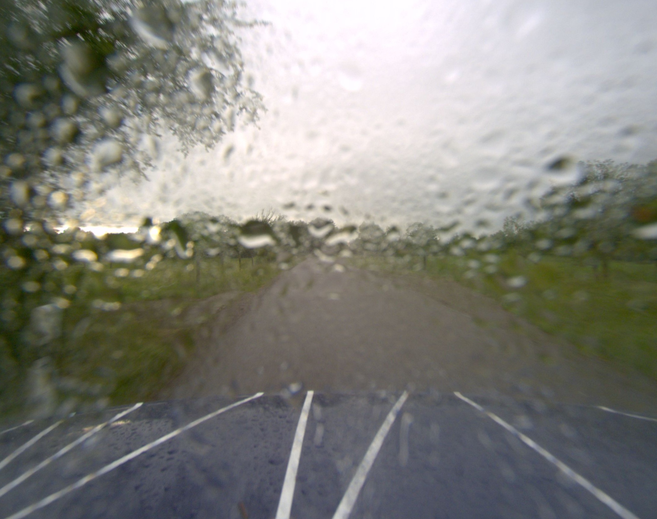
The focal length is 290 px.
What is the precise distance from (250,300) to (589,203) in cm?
7164

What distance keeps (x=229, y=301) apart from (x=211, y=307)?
2.51ft

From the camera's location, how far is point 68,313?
12.4 ft

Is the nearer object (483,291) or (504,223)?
(483,291)

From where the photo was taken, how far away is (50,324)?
355cm

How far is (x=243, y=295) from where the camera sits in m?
9.50

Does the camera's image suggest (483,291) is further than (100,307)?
Yes

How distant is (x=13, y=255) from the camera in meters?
3.05

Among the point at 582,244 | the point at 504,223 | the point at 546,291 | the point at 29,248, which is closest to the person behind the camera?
the point at 29,248

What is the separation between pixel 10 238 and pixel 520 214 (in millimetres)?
90598

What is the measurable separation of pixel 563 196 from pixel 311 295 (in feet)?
227

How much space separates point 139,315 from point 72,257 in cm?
362

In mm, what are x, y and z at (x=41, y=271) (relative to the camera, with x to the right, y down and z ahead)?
(-3706, 156, 3459)

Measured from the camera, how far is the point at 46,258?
3.19 m

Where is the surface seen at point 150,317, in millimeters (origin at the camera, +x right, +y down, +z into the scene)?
(-4472, 1449, 6916)

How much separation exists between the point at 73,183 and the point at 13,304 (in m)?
2.65

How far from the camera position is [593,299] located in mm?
6009

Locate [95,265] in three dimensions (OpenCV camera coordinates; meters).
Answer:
(-3.15, 0.08, 3.66)

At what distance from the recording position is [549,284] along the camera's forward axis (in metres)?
7.20

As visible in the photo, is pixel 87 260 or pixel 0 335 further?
pixel 87 260

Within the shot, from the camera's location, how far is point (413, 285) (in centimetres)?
1205

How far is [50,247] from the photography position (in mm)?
3466

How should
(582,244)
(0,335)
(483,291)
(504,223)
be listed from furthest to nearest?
(504,223)
(582,244)
(483,291)
(0,335)
